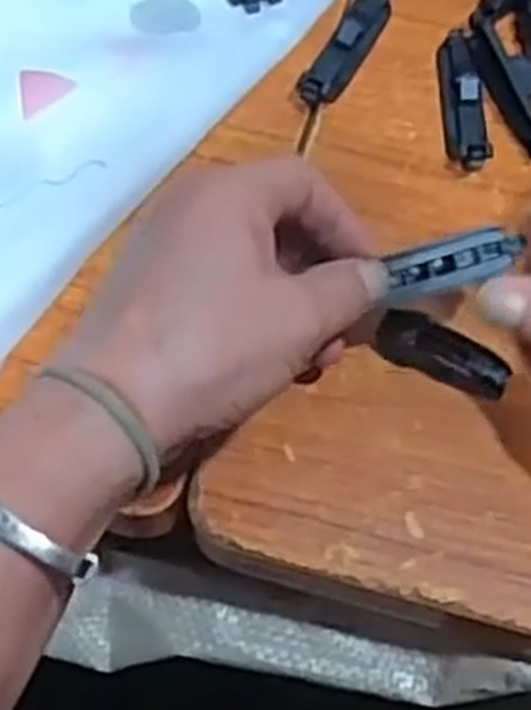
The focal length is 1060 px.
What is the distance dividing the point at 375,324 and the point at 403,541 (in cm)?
8.5

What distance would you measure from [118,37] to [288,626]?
0.266 metres

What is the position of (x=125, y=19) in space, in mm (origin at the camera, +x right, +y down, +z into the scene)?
(-62, -150, 476)

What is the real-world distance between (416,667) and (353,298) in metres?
0.172

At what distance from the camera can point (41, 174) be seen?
0.431 metres

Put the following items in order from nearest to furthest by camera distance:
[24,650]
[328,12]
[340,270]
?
[24,650], [340,270], [328,12]

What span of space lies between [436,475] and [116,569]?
164mm

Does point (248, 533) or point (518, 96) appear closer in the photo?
point (248, 533)

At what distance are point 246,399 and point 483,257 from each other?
11.9 cm

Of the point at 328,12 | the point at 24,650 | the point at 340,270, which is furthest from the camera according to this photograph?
the point at 328,12

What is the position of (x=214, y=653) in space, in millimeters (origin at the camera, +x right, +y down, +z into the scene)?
(-22, 126, 449)

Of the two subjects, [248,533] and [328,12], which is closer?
[248,533]

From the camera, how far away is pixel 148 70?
45.9 cm

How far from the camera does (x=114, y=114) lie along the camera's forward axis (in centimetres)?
44.4

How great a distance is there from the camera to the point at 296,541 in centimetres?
38.2

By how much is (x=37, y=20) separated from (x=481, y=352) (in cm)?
24.1

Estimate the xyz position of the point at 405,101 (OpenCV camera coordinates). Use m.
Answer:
(0.062, -0.112, 0.468)

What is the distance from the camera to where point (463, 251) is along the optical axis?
38.1cm

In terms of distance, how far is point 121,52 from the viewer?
46.2 cm

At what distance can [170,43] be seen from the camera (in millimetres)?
468

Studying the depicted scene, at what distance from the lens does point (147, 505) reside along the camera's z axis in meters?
0.389

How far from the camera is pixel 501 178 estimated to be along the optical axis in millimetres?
452

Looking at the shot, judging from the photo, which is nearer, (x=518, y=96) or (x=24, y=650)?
(x=24, y=650)
